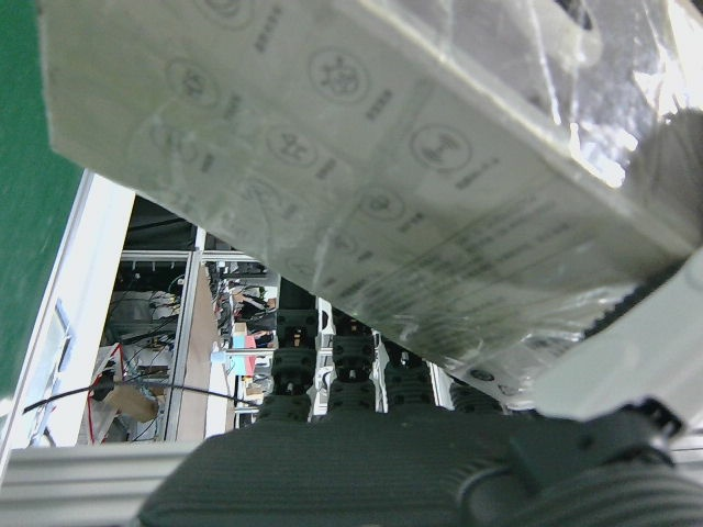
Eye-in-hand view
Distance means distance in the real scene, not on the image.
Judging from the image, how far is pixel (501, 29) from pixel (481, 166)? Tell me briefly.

Just about 2.7 cm.

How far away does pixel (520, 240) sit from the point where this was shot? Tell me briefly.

11.4 cm, roughly.

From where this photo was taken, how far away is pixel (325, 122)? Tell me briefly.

Its depth is about 10.4 cm.

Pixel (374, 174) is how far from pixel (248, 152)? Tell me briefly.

Close to 3.0 cm.

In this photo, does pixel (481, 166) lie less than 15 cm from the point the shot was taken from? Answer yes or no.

Yes

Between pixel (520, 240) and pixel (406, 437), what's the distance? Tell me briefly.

Straight line: 5.0 cm.

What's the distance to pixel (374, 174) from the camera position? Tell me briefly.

Its depth is about 11.1 cm.

